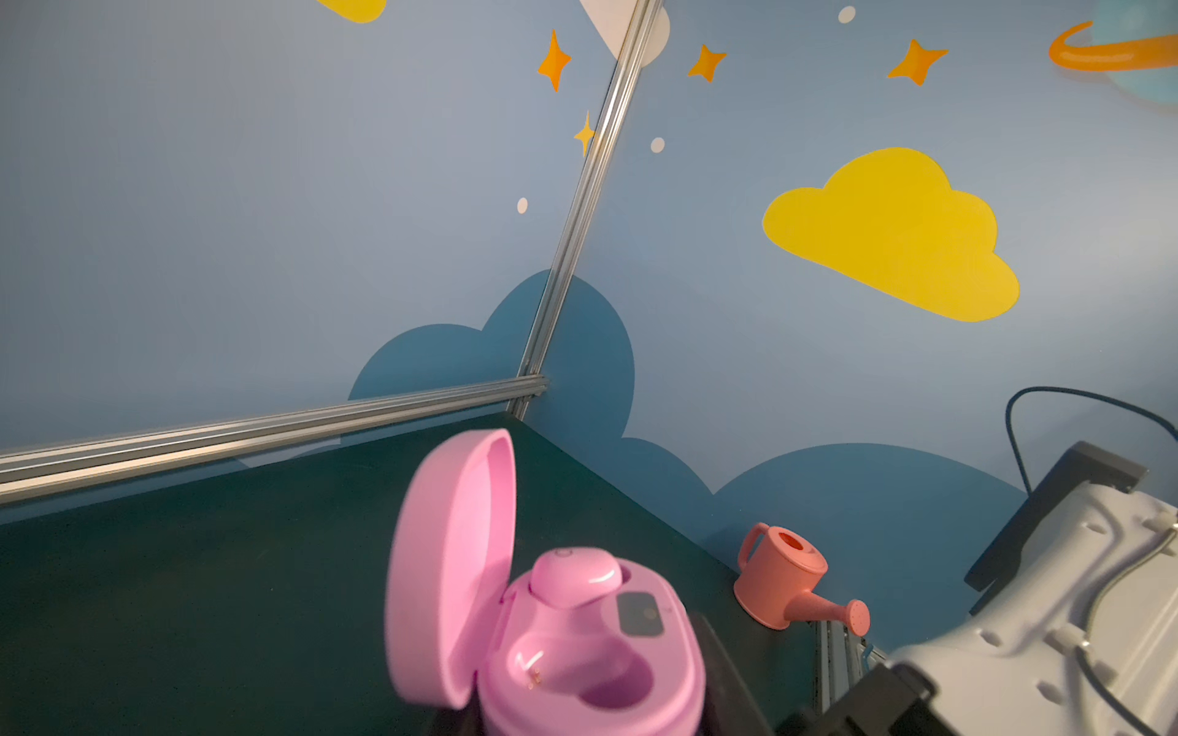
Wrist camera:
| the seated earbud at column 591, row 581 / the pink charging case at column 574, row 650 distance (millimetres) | 14 |
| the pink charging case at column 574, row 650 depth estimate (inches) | 3.1 |
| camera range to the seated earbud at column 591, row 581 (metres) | 0.089 |
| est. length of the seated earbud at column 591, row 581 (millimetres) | 20 |
